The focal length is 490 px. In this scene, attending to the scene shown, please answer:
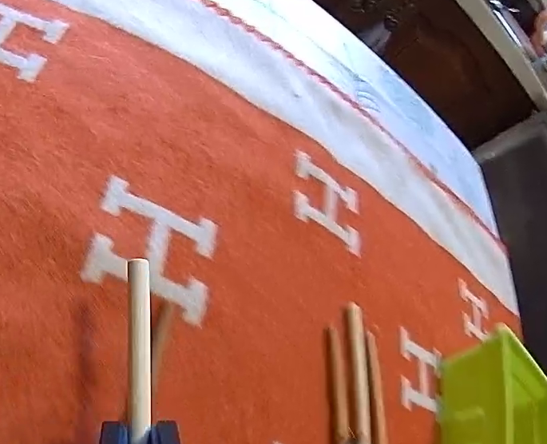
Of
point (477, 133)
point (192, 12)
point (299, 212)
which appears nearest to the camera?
point (299, 212)

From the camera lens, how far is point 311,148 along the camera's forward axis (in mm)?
271

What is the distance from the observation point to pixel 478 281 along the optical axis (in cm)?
38.3

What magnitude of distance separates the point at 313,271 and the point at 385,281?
0.062m

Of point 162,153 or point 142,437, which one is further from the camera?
point 162,153

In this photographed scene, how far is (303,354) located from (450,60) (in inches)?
32.84

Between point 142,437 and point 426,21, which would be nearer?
point 142,437

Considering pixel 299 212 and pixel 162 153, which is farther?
pixel 299 212

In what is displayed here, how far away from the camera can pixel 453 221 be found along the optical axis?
390mm

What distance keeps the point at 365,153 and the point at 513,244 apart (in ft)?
2.139

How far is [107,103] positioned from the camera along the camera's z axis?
0.184 meters

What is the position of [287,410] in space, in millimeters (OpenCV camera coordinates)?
(8, 70, 178)

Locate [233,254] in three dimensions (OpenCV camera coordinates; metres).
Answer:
(-0.016, 0.013, 0.193)

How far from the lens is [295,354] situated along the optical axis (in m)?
0.193

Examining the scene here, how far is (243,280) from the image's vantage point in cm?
19.0

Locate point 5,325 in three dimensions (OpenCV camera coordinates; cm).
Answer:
(-7.3, 2.7, 11.8)

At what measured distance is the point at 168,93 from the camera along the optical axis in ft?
0.695

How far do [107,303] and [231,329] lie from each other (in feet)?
0.163

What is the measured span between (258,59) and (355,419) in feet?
0.656

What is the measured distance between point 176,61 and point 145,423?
0.570 ft

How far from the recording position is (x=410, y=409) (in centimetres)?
23.9

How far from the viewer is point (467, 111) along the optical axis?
0.959 m

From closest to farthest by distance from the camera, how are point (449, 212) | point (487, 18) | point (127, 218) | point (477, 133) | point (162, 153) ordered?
point (127, 218) < point (162, 153) < point (449, 212) < point (487, 18) < point (477, 133)
